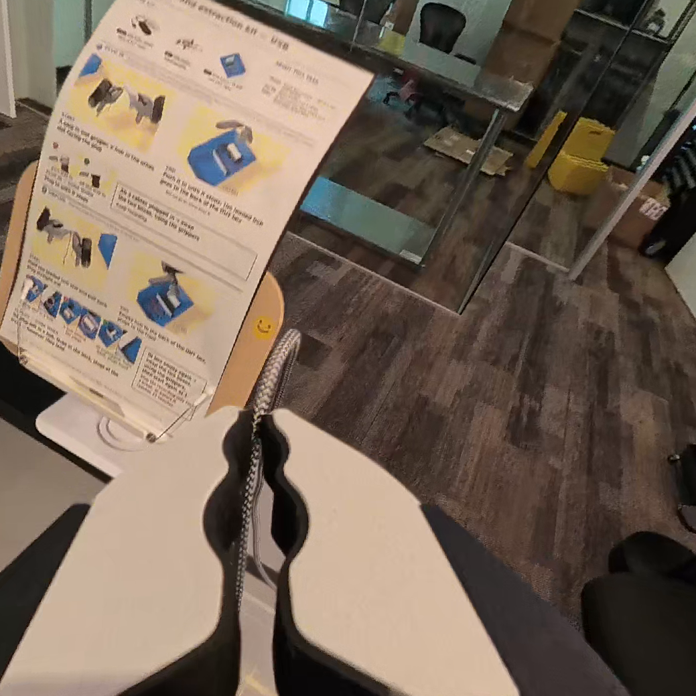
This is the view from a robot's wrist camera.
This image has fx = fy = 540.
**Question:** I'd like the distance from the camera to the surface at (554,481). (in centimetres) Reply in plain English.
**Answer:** Along the camera's viewing axis, the surface at (554,481) is 220.7 centimetres out.

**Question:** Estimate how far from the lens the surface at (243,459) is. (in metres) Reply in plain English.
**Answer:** The surface at (243,459) lies at roughly 0.117 metres from the camera.

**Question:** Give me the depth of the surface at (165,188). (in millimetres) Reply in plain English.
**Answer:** The surface at (165,188) is at a depth of 565 millimetres.

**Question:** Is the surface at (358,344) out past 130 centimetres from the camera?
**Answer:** Yes

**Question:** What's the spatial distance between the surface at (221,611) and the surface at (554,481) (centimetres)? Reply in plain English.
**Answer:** The distance of the surface at (221,611) from the surface at (554,481) is about 234.4 centimetres.

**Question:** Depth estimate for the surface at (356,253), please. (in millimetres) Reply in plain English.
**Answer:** The camera sees the surface at (356,253) at a depth of 3235 millimetres.

